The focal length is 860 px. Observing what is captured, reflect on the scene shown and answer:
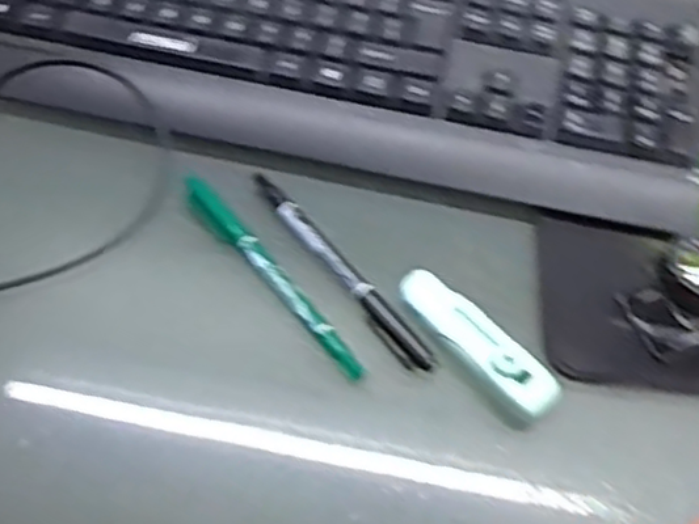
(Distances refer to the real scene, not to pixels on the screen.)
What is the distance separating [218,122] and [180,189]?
45mm

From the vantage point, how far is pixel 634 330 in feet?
1.402

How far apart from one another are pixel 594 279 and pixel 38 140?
1.002ft

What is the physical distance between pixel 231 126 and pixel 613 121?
20.7cm

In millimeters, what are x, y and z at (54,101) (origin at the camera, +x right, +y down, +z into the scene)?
(-162, -88, 468)

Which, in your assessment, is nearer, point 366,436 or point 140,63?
point 366,436

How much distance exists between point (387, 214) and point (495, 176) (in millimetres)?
64

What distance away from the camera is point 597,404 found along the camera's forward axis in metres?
0.408

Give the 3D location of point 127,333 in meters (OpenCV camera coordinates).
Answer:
(-0.105, 0.034, 0.405)

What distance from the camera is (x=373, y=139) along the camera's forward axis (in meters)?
0.472

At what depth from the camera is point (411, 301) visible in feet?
1.362

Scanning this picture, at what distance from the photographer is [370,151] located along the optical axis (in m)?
0.473

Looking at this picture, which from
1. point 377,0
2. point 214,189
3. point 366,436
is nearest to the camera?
point 366,436

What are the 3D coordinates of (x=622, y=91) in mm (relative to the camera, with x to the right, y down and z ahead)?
(150, -94, 473)

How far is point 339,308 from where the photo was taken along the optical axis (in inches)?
16.36

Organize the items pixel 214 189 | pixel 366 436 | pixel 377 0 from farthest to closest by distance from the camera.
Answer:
pixel 377 0 > pixel 214 189 > pixel 366 436

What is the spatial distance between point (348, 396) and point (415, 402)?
0.032m

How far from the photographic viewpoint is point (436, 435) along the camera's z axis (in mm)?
401

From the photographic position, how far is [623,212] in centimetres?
45.6

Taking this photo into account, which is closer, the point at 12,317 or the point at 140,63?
the point at 12,317

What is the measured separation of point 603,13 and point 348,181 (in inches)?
7.09

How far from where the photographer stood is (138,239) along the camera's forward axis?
432mm

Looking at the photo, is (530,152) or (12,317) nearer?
(12,317)
